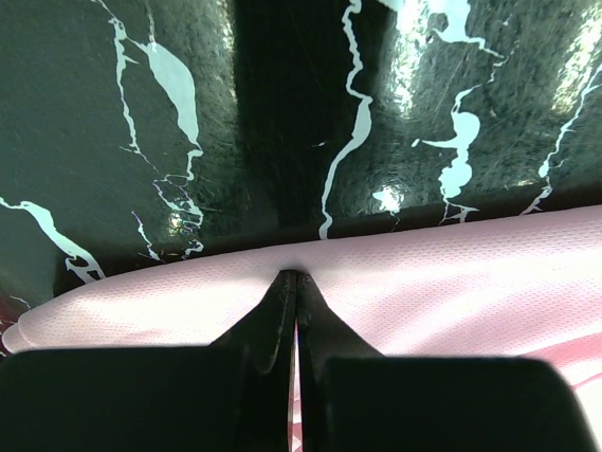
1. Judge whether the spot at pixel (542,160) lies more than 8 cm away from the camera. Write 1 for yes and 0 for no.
1
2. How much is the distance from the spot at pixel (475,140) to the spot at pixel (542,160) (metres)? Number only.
0.020
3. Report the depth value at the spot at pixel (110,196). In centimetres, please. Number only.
12.3
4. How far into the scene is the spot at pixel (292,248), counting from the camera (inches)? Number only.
5.3
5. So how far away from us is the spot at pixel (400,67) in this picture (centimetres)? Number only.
8.9
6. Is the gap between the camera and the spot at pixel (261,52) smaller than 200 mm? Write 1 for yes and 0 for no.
1
